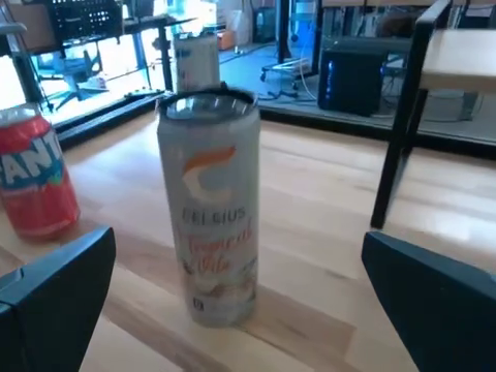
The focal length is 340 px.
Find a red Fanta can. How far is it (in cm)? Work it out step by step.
Location: (28, 169)
Opposite edges: (2, 111), (60, 237)
Size in the image = √((60 − 2)² + (237 − 111)²) = 139 px
Actual size ≈ 12.9 cm
Depth = focal length × actual size / size in the image = 340 × 12.9 / 139 = 31.6 cm
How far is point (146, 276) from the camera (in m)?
0.286
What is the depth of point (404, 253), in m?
0.088
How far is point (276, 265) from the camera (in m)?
0.288
